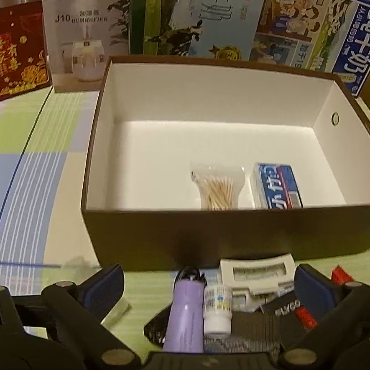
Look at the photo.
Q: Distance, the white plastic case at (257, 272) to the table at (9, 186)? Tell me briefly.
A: Around 335 mm, point to point.
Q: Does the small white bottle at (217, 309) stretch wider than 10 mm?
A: Yep.
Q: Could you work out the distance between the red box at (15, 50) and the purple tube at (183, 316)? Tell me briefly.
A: I'd say 468 mm.
